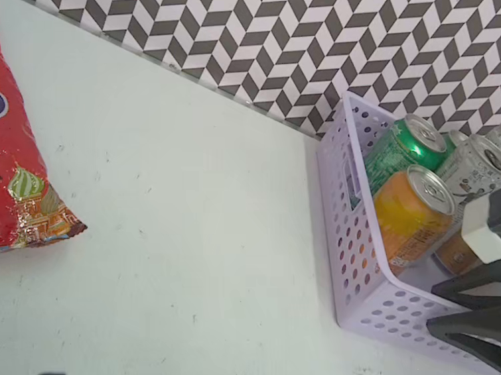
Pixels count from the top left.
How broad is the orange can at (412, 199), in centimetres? About 7.4cm across.
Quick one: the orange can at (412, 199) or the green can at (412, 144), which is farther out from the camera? The green can, by depth.
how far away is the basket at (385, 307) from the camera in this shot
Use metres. Approximately 0.375m.
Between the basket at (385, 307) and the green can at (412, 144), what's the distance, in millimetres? The distance is about 175mm.
